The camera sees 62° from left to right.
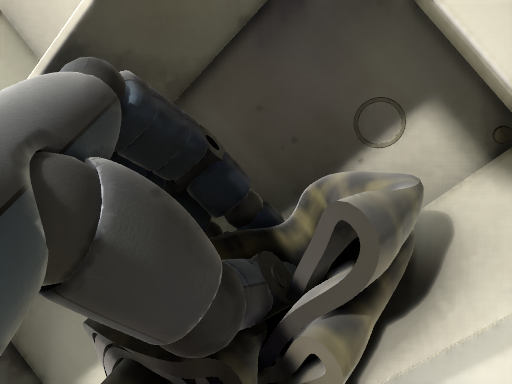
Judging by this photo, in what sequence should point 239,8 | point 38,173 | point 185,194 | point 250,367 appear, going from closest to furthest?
1. point 38,173
2. point 250,367
3. point 185,194
4. point 239,8

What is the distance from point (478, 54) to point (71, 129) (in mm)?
71

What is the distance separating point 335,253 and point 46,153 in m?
0.070

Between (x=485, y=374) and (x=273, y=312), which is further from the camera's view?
(x=273, y=312)

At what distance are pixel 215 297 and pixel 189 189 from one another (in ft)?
0.194

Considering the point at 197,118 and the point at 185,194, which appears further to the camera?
the point at 197,118

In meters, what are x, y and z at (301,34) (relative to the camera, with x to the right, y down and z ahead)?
(0.020, -0.068, 0.183)

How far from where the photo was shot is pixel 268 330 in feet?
0.447

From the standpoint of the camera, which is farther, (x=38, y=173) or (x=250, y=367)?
(x=250, y=367)

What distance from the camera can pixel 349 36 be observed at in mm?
177

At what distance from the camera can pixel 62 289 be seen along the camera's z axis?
0.231 ft

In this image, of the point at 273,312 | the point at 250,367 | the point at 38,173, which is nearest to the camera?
the point at 38,173

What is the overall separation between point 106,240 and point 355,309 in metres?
0.059

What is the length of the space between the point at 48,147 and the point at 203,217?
77 mm

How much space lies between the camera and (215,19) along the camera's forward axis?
0.166m

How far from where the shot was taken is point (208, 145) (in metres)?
0.138

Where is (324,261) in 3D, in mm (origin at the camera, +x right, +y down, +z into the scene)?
(17, 17, 106)

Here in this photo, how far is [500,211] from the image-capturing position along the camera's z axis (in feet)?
0.384

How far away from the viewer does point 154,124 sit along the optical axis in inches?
4.66

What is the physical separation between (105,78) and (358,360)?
0.298 ft

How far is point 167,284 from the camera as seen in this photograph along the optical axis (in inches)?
3.07

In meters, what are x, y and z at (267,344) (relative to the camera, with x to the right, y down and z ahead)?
(0.003, 0.039, 0.108)

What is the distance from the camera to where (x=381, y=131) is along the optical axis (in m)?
0.181
